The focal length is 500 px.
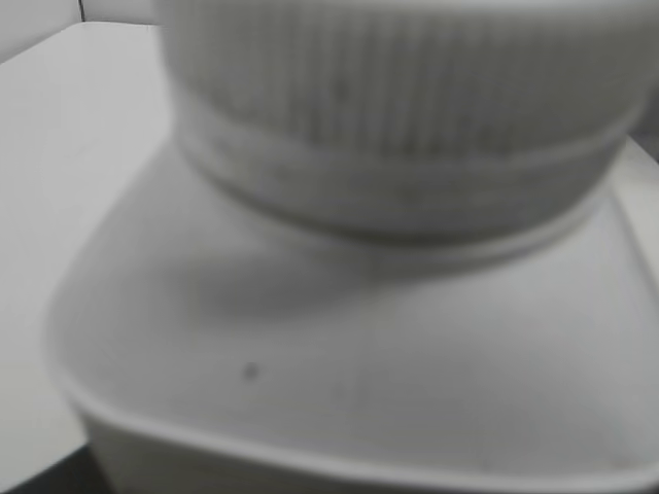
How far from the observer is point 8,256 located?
0.815ft

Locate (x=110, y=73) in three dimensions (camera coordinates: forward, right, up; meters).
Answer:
(0.455, -0.195, 0.140)

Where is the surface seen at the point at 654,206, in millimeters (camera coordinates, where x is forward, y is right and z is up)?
(329, 209, 15)

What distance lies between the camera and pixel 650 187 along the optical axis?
0.346 meters

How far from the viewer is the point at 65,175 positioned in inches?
12.43

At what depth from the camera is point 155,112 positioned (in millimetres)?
395

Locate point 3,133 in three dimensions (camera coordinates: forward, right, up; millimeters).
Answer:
(350, -223, 66)

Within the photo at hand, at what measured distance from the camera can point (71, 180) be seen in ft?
1.023

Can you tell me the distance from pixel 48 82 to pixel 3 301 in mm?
272

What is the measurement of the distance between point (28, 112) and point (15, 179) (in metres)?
0.101

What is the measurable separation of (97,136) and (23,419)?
23.2 centimetres

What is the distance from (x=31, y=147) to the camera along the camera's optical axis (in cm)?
34.0

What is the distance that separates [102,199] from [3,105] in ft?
0.534

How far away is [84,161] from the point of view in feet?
1.085

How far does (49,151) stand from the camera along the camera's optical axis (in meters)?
0.337

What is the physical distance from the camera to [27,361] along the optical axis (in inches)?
7.77

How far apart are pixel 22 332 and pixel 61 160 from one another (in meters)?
0.155
